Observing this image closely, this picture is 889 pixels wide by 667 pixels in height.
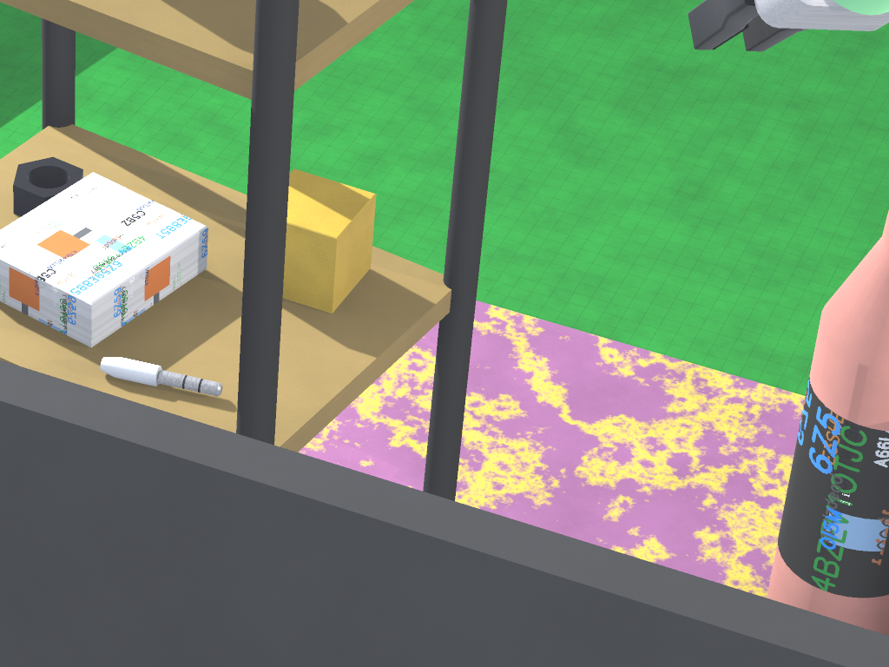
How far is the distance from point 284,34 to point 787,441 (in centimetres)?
62.6

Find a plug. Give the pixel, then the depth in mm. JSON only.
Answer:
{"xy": [156, 375], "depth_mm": 1299}

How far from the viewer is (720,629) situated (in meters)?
0.897

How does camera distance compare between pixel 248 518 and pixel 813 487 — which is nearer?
pixel 248 518

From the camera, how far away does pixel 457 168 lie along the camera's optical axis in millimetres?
1347

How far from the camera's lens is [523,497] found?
5.251 ft

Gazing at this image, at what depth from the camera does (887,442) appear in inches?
56.35

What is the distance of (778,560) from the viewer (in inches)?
59.84

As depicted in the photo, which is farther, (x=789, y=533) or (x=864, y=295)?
(x=789, y=533)

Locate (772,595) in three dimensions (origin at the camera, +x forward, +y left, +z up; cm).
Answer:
(153.3, -17.6, -14.0)

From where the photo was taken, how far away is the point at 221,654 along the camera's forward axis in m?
0.986

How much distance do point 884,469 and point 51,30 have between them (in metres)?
0.474

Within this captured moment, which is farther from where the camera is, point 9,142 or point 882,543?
point 9,142

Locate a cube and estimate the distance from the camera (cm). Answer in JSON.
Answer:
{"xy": [325, 240], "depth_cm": 133.7}

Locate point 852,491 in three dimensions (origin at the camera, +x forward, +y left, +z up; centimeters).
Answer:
(145.3, -20.7, -8.0)

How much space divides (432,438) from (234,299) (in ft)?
0.458

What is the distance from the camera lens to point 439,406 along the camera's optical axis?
142.7 centimetres

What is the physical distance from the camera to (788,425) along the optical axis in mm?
1673

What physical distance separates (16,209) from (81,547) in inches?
17.70
